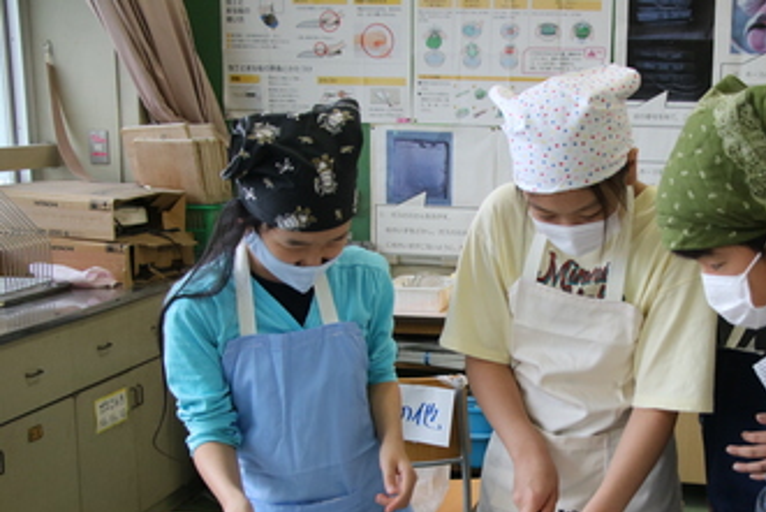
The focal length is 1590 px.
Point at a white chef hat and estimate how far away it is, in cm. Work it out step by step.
Position in the image: (570, 128)
Edges: (514, 161), (639, 84)
Apparent size = √((639 - 514)² + (161 - 84)²) = 147 px
Physical size ≈ 18.4 cm
Depth = focal length × physical size / apparent size = 1590 × 18.4 / 147 = 199.0 cm
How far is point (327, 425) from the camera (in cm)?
217.1
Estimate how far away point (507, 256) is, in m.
2.170
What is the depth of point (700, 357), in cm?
206.3
